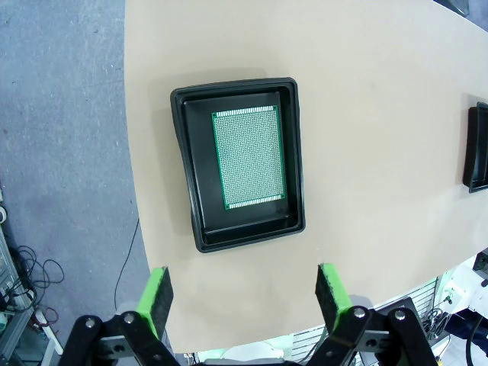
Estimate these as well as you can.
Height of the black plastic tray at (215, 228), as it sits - 3 centimeters
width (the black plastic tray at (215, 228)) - 13 centimeters
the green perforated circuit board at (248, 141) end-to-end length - 12 centimeters
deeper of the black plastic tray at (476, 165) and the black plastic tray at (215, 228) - the black plastic tray at (476, 165)
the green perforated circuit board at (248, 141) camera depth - 32 centimeters
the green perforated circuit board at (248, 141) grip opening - 8 centimeters
